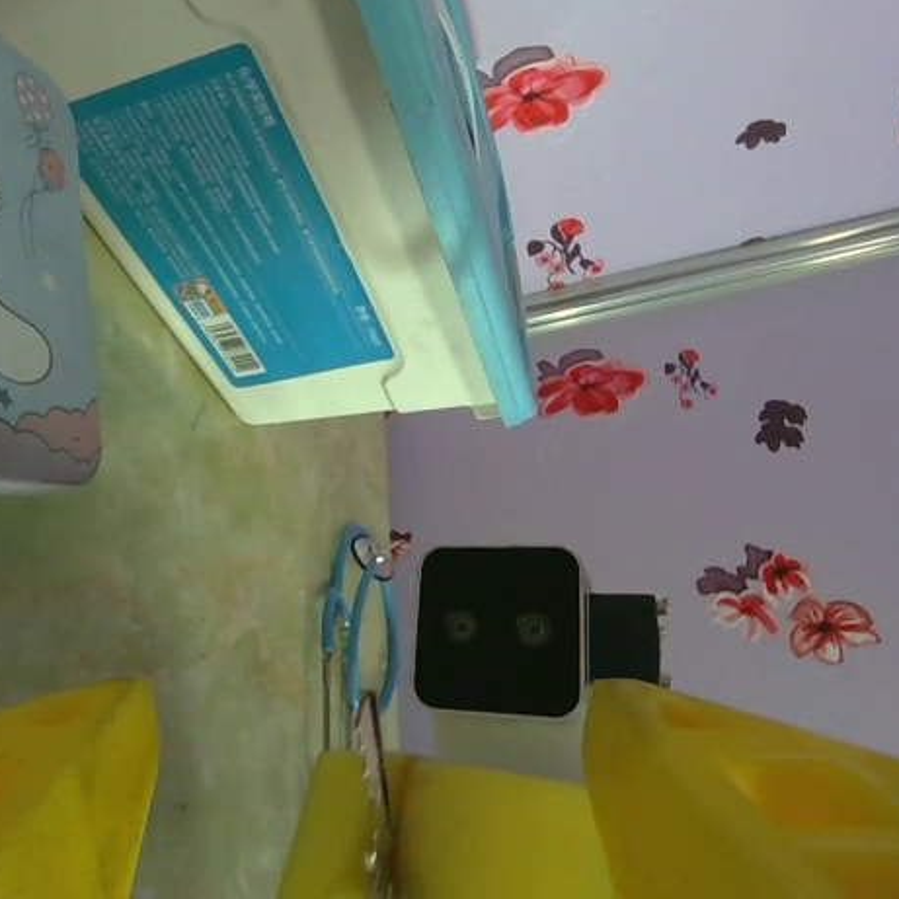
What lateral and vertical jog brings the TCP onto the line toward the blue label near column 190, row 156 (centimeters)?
left: 8.0, up: 1.5
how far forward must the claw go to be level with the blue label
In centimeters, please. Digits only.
27.5
